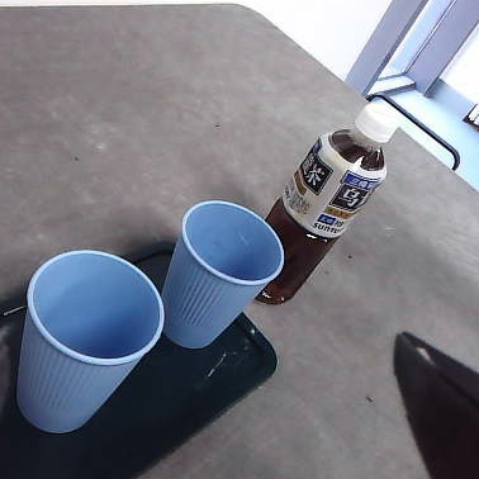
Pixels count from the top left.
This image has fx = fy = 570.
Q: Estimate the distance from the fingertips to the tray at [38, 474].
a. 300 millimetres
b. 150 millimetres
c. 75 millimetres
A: a
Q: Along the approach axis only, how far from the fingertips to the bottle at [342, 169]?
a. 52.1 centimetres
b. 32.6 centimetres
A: b
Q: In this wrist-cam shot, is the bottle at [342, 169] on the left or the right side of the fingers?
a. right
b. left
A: a
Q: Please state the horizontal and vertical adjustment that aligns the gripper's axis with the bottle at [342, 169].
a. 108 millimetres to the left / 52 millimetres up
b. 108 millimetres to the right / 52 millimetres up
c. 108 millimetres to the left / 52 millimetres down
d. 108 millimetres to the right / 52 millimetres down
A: d
